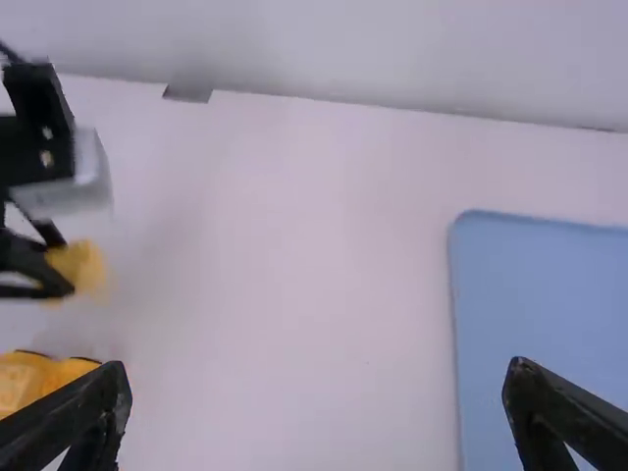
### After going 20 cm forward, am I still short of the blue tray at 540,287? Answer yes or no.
Yes

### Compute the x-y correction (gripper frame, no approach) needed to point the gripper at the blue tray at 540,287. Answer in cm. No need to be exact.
Right 23 cm; down 14 cm

